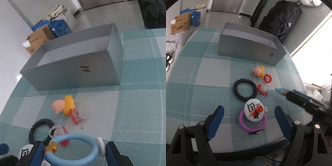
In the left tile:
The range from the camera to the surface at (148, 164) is 9.8 cm.
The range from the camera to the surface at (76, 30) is 157.3 cm.
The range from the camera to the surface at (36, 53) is 27.7 cm.
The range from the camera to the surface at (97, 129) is 15.1 cm.
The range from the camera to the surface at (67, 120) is 18.1 cm.
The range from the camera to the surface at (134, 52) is 22.6 cm.
